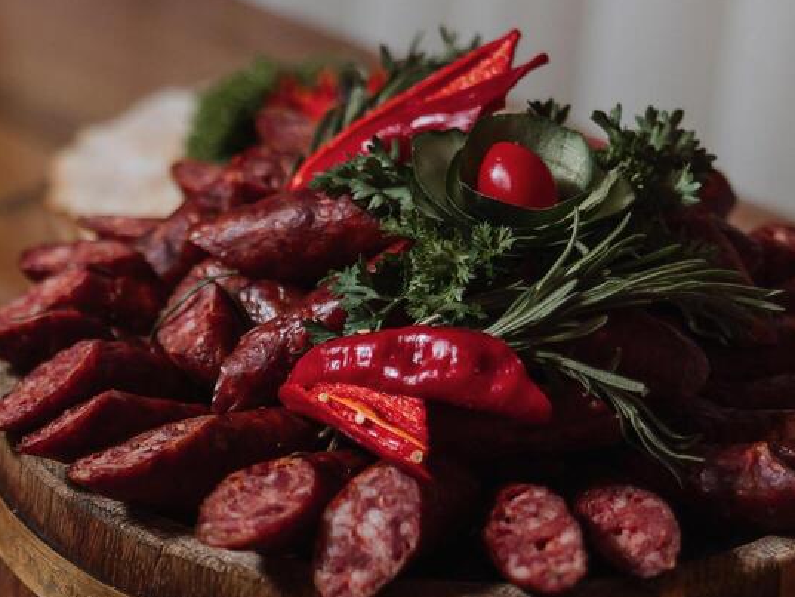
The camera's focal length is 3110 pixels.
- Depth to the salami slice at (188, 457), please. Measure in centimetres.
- Approximately 109.4cm
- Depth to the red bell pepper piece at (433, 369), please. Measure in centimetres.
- Approximately 107.2cm
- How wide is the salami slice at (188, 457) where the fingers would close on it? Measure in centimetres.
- Approximately 2.9cm
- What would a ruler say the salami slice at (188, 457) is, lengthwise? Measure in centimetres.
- Approximately 8.7cm
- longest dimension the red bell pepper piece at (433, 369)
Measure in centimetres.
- Approximately 8.6cm
